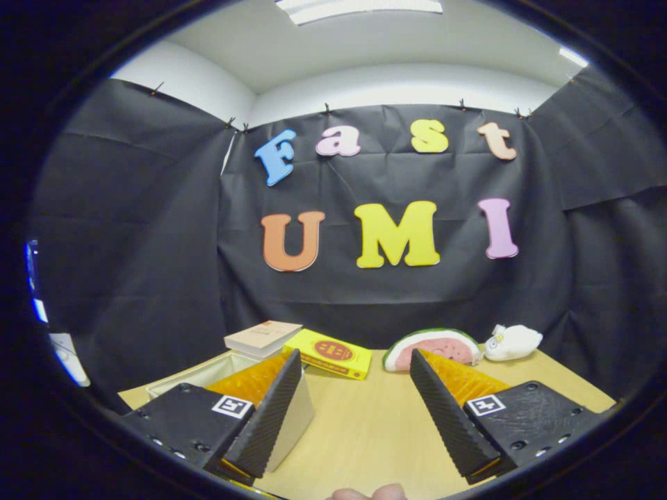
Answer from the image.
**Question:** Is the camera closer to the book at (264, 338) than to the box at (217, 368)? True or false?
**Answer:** false

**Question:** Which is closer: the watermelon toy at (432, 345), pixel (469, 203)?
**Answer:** watermelon toy at (432, 345)

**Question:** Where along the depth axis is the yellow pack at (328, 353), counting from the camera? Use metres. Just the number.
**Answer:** 0.601

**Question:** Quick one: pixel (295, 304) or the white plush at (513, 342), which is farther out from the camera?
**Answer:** pixel (295, 304)

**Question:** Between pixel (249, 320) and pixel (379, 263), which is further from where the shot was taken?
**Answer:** pixel (249, 320)

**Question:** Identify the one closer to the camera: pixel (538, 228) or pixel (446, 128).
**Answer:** pixel (538, 228)

